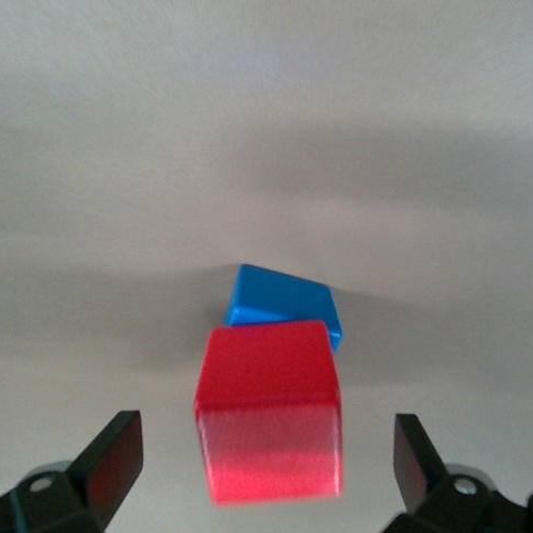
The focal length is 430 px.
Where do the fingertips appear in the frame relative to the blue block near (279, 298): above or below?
below
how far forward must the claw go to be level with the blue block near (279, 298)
1.6 inches
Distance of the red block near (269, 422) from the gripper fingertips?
0.8 inches
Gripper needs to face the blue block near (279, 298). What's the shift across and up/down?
0.0 inches to the right and 1.6 inches up
